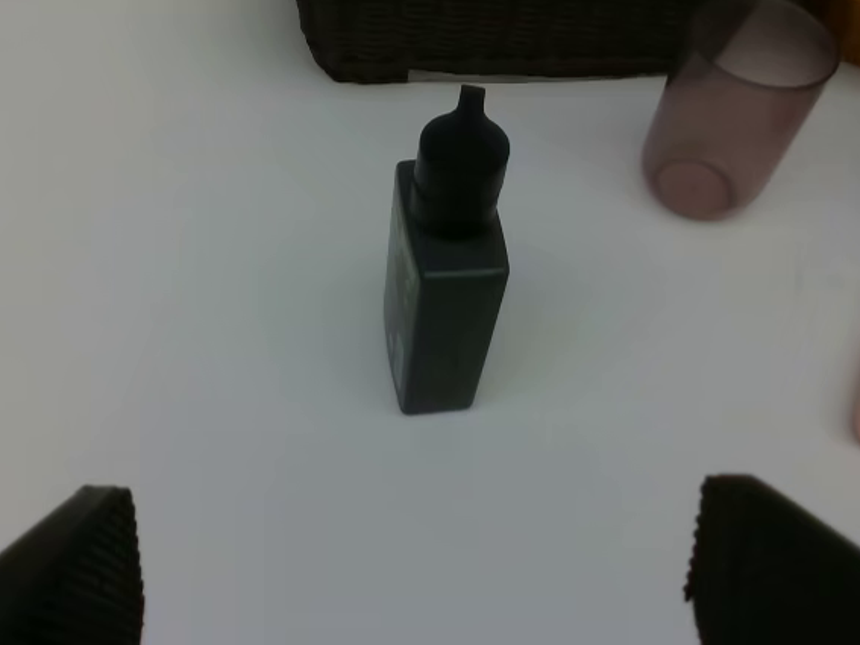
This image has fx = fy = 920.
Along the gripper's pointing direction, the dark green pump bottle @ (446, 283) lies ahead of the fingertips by 20.2cm.
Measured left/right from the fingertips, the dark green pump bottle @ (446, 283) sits 1.8cm right.
